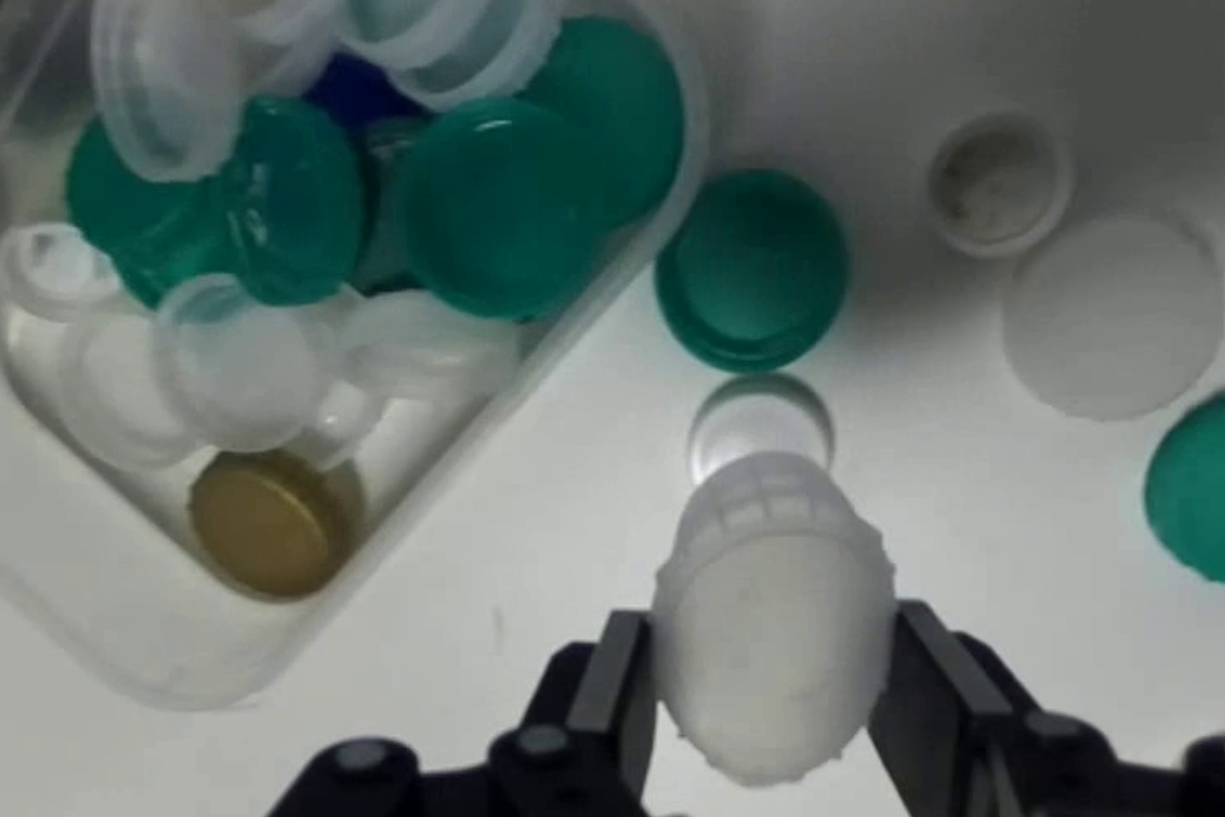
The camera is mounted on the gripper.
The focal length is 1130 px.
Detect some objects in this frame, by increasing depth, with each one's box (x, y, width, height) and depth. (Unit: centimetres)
1. green bottle cap: [520, 16, 165, 210]; 21.2 cm
2. green bottle cap: [390, 99, 219, 222]; 21.8 cm
3. green bottle cap: [211, 96, 156, 210]; 22.9 cm
4. green bottle cap: [655, 170, 195, 202]; 23.5 cm
5. gold bottle cap: [189, 451, 168, 149]; 26.8 cm

